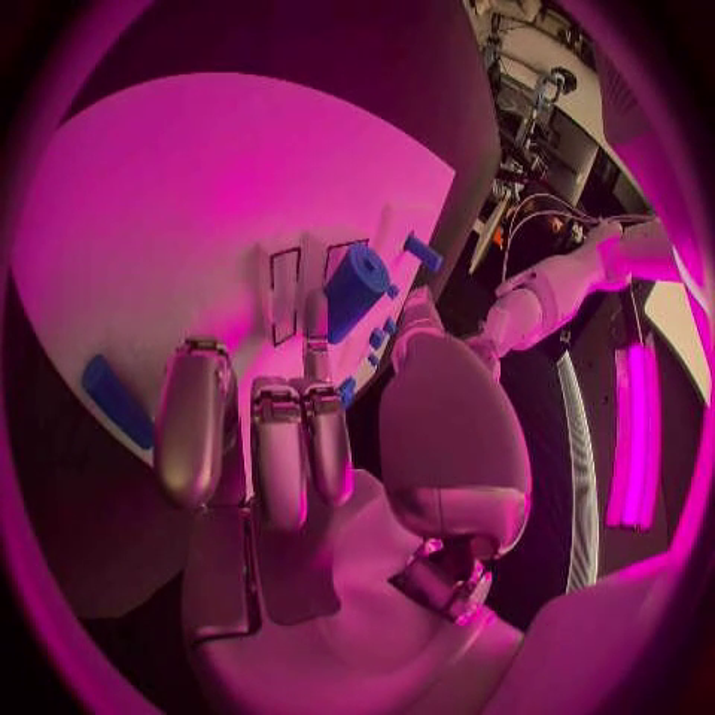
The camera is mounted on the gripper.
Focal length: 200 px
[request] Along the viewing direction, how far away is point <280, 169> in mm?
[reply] ~79 mm
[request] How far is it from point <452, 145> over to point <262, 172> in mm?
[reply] ~244 mm
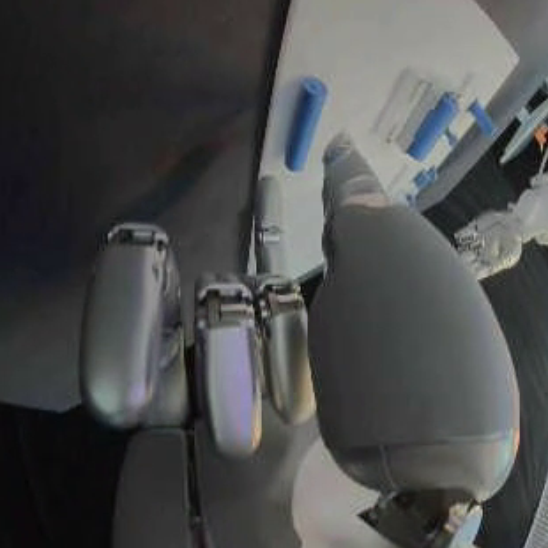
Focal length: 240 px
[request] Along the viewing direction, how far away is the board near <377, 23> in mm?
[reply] ~98 mm
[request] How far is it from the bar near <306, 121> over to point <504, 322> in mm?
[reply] ~1664 mm
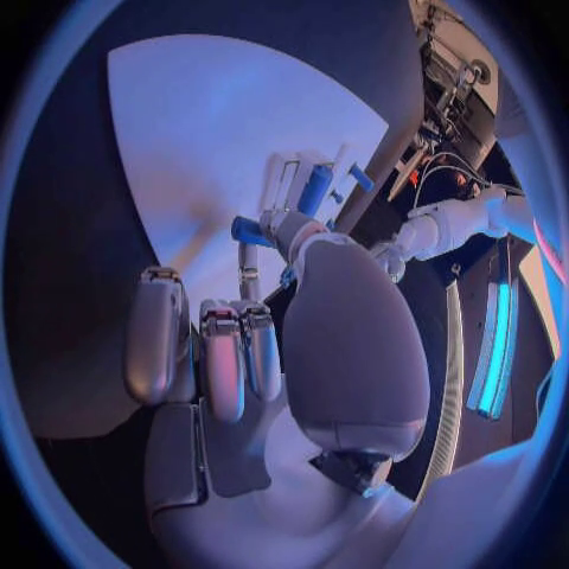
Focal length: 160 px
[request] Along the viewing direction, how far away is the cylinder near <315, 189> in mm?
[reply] ~155 mm
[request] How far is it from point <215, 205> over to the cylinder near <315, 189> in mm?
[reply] ~101 mm
